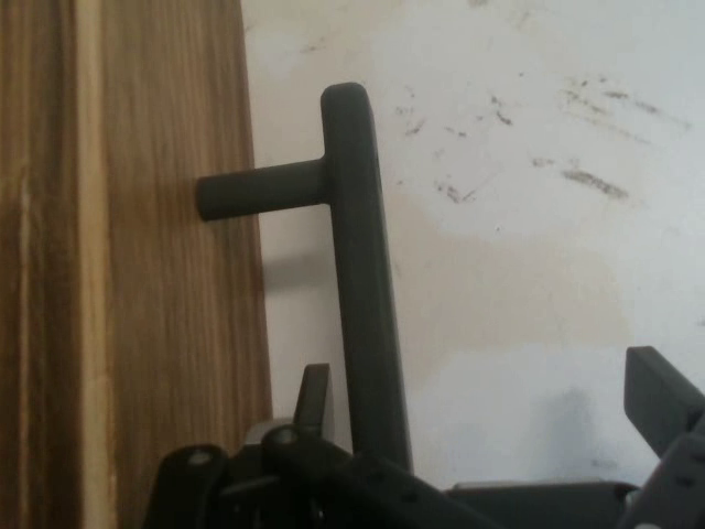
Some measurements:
Question: Estimate the camera's range to the spot at pixel (501,258).
Answer: 250 millimetres

Question: What's the distance to the scuffed white table near (529,219) from the camera position?
Answer: 251 millimetres

Question: Range to the spot at pixel (572,218)?
Answer: 248 millimetres

Question: From the camera, how far is the spot at pixel (519,100)?
Answer: 261 millimetres

Question: I'd like the distance from the camera to the spot at pixel (470,274).
Answer: 250 millimetres

Question: distance the spot at pixel (657,117) and the spot at pixel (501,258)
Answer: 77 millimetres

Question: How far back from the lens is the spot at pixel (303,119)?
Answer: 276 millimetres

